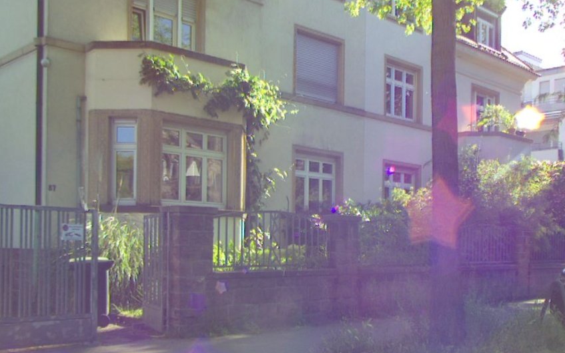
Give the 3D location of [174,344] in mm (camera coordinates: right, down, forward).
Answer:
(-1376, 2051, 8226)

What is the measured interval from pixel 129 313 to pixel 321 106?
32.4 ft

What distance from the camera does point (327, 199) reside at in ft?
63.2

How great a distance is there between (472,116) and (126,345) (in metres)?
19.1

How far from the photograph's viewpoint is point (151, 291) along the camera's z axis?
9.83m

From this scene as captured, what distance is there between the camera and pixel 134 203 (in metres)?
13.2

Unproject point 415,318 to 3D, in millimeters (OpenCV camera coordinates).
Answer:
(1769, 1827, 8748)

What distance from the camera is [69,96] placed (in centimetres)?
1355

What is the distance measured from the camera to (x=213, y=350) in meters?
7.93

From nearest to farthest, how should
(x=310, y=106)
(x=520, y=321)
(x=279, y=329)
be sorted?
(x=520, y=321), (x=279, y=329), (x=310, y=106)

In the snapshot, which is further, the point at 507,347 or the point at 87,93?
the point at 87,93

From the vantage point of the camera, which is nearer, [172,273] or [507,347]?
[507,347]

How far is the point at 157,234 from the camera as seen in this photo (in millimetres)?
9621

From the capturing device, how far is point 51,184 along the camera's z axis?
13100 millimetres

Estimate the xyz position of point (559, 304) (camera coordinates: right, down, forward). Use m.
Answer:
(4.80, 2.15, 11.48)

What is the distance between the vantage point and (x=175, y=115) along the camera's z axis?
1381cm

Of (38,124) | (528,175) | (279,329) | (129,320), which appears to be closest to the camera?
(279,329)

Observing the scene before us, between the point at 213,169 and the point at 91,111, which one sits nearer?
the point at 91,111

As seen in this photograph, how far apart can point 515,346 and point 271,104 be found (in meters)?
9.10

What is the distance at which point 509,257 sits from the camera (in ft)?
52.1

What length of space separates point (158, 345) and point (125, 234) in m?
4.31

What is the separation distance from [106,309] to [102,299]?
0.57ft

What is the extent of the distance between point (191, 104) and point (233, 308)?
5659 millimetres
